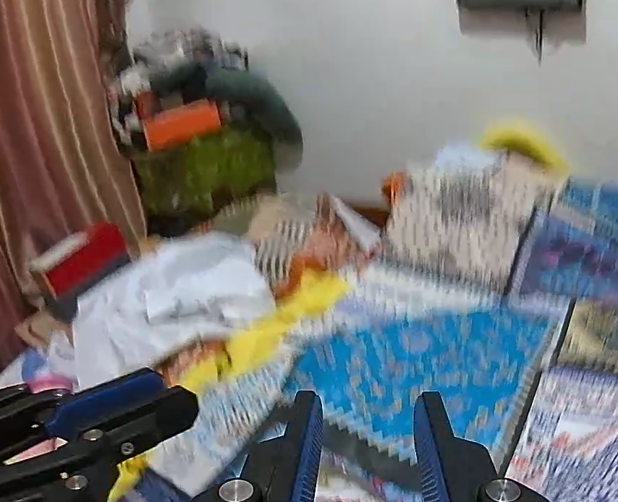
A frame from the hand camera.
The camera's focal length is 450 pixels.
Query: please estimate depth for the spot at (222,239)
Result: I'd estimate 1127 mm.
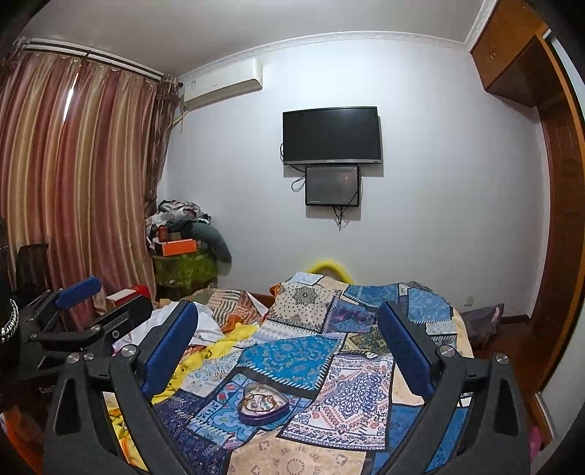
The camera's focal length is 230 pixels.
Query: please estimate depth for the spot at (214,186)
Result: I'd estimate 1990 mm.
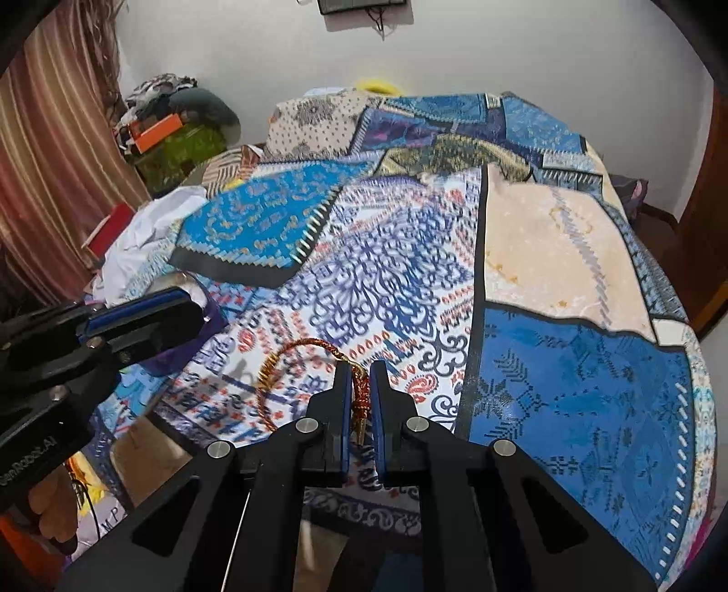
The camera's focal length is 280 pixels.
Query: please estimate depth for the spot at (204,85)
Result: I'd estimate 1173 mm.
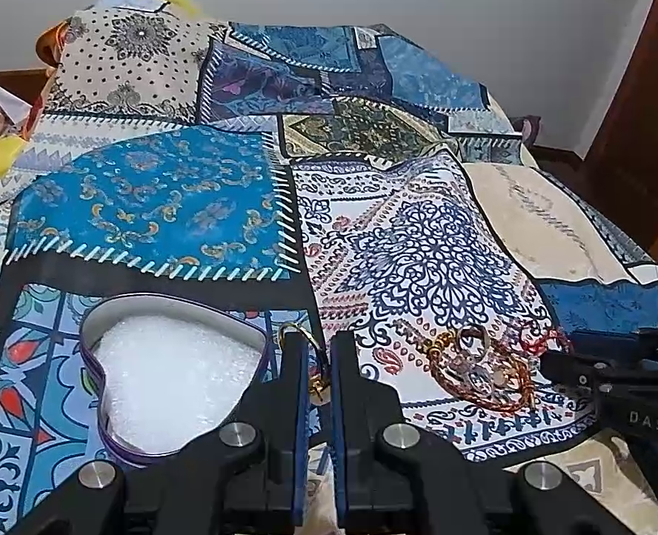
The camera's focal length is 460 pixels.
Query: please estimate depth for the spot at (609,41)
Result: I'd estimate 1713 mm.
